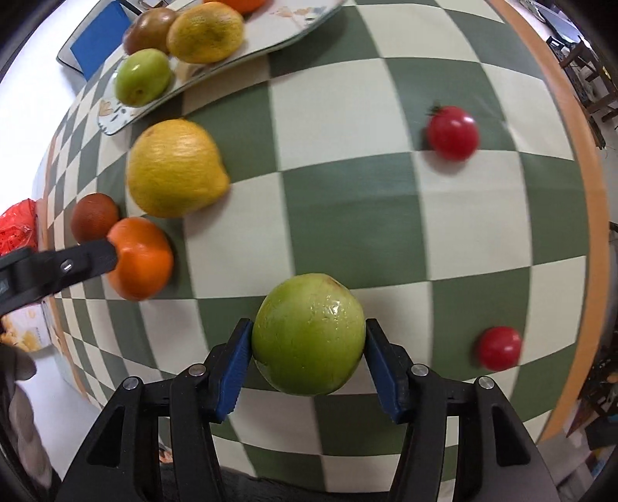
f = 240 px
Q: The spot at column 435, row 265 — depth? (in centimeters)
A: 12.1 centimeters.
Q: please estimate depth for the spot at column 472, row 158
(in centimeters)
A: 10.6 centimeters.
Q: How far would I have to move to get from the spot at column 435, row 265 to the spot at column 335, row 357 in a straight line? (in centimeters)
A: 7.7 centimeters.
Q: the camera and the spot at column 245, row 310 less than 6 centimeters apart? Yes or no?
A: No.
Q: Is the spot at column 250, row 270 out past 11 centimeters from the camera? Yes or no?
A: Yes.
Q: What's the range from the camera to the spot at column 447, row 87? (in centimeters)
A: 10.2 centimeters.
